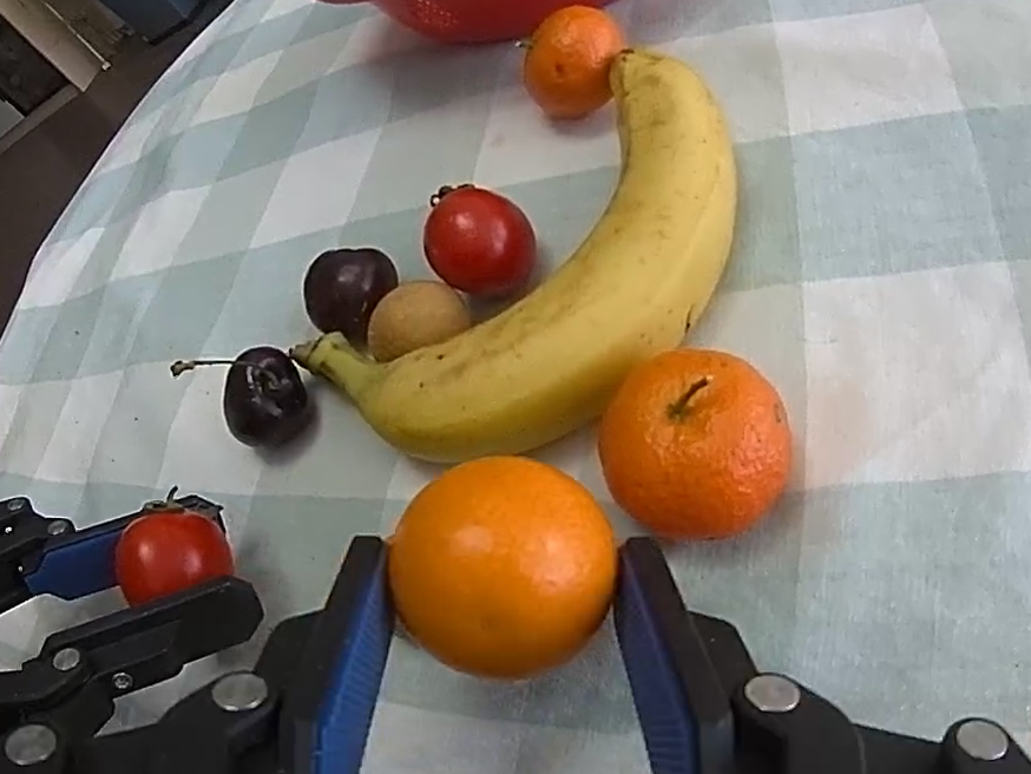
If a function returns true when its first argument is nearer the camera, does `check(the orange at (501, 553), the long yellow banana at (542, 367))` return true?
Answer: Yes.
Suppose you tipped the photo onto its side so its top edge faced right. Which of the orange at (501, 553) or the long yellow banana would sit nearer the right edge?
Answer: The long yellow banana.
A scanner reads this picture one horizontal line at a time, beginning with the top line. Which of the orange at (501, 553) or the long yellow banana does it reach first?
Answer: The long yellow banana.
